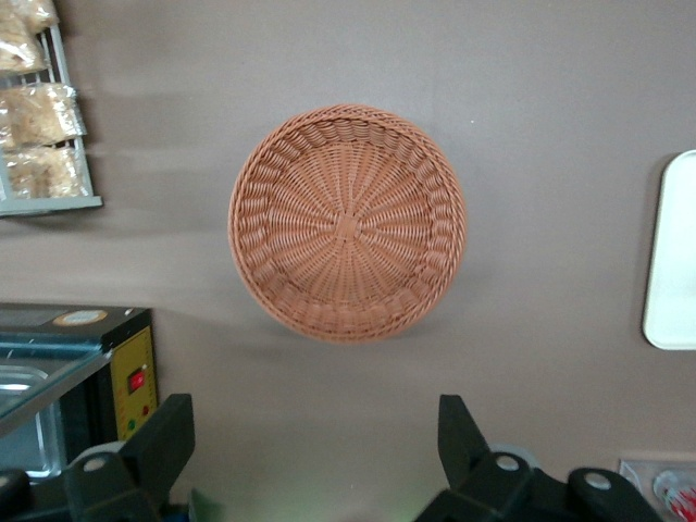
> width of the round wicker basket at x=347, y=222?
11.4 inches
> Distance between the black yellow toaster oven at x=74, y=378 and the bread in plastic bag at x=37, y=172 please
10.7 inches
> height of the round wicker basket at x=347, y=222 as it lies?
2.2 inches
